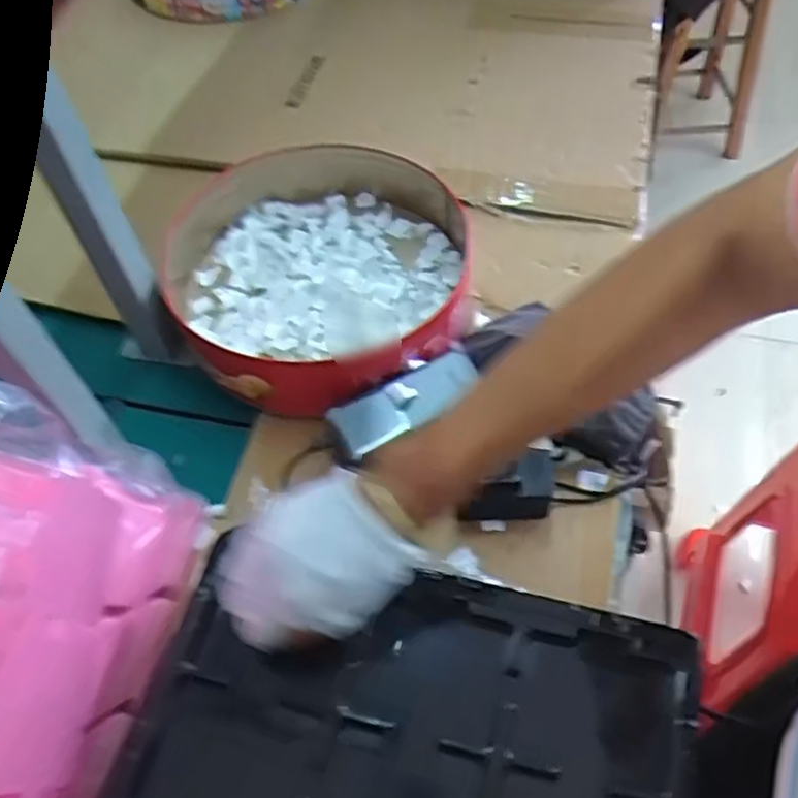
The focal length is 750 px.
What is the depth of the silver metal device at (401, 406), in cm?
63.0
